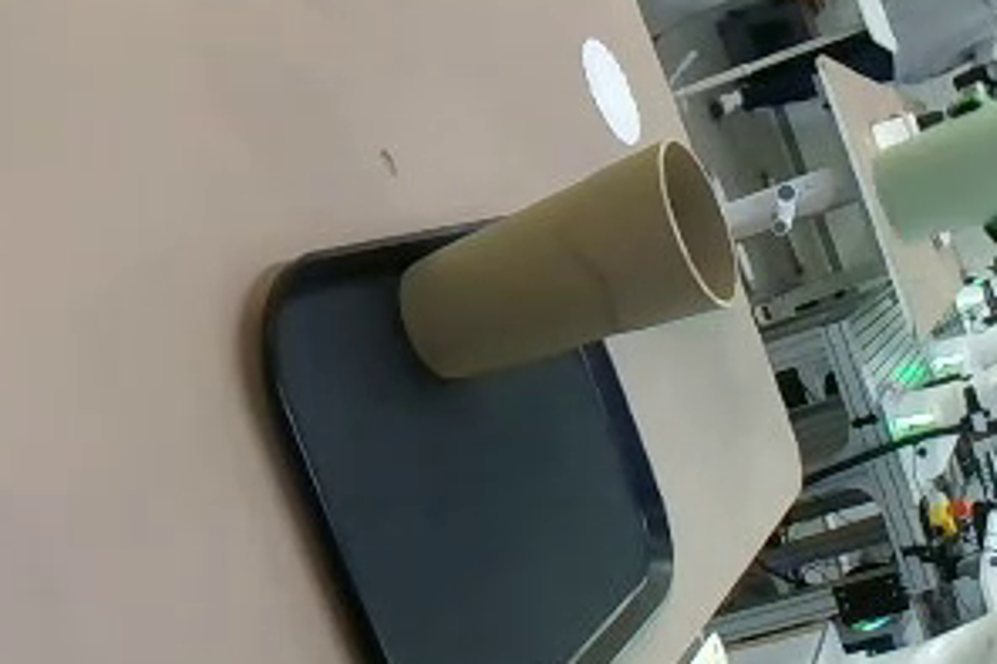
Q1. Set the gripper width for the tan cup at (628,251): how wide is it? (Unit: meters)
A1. 0.069 m

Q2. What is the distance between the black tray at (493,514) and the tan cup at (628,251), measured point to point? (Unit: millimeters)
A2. 173 mm

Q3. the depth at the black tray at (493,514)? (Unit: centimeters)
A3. 64.3 cm

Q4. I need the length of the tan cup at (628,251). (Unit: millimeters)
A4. 170 mm

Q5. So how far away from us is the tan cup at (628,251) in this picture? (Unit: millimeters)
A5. 550 mm

